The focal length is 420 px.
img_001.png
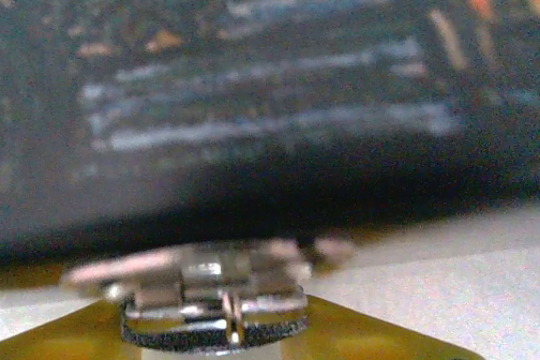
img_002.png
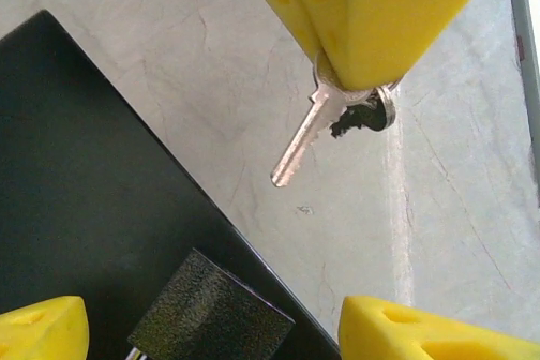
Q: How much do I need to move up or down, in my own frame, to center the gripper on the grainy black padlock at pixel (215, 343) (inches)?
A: down 0.5 in
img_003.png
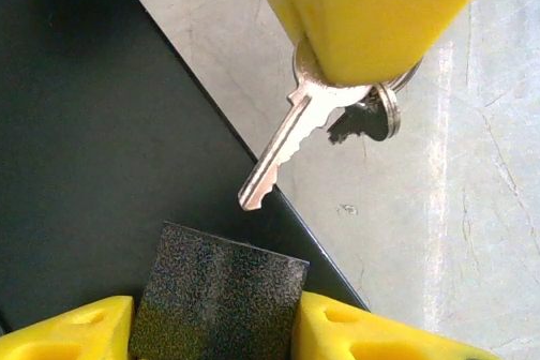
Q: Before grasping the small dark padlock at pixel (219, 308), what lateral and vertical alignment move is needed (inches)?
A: right 0.0 in, up 0.4 in
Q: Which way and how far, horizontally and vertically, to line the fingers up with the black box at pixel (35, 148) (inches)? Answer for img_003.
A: left 1.7 in, up 1.2 in
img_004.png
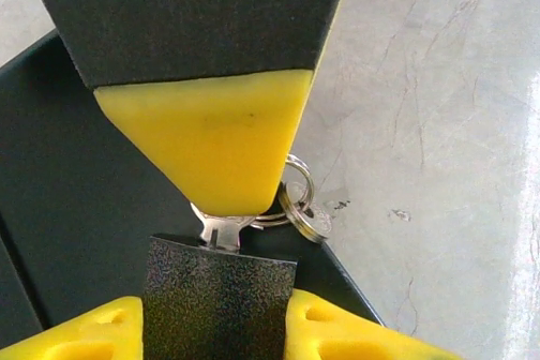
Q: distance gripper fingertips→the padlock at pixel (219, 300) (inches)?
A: approximately 0.4 in
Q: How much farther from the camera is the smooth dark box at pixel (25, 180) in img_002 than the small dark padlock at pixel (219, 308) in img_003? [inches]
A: 1.5 in
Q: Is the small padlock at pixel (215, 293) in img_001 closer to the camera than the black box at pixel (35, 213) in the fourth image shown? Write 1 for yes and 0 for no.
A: 1
